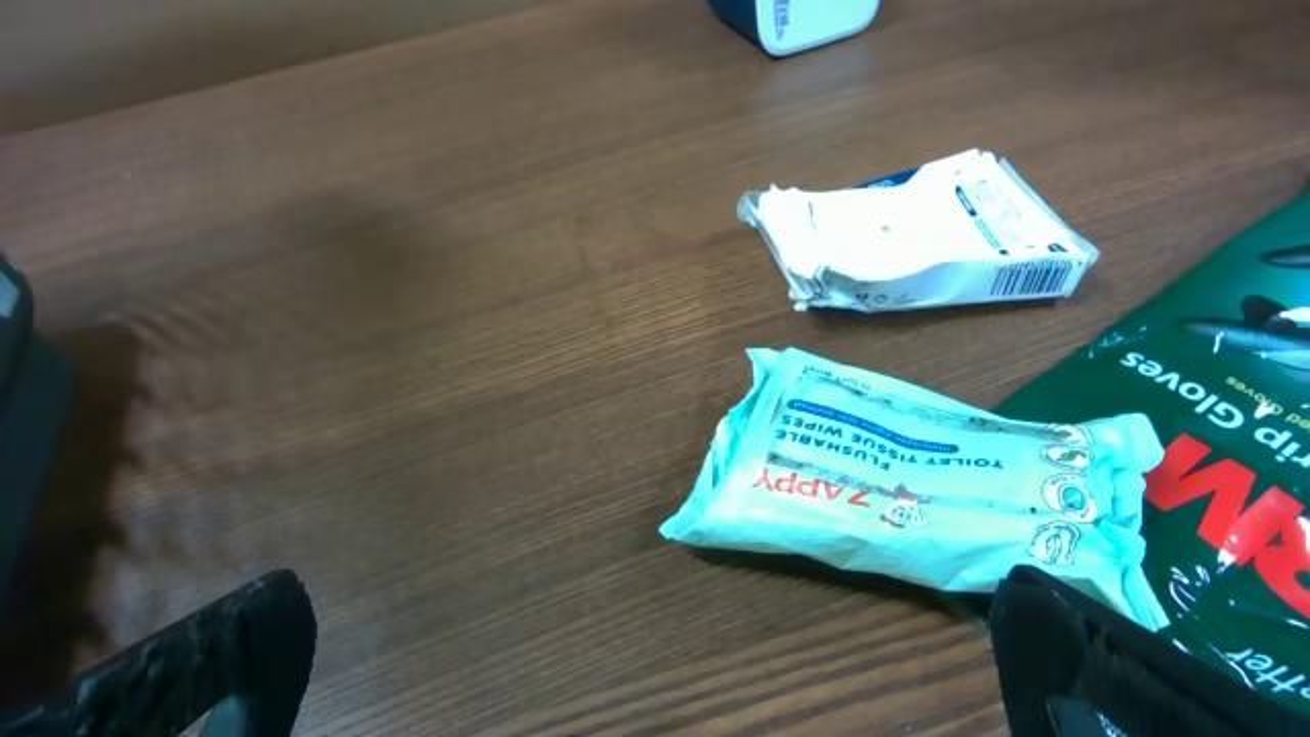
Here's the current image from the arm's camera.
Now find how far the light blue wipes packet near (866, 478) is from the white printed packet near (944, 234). I get 0.135 metres.
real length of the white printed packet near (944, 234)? Looks like 0.118 metres.
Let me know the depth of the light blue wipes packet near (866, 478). I'd say 0.181 metres.
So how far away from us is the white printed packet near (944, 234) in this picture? I'd say 0.268 metres.
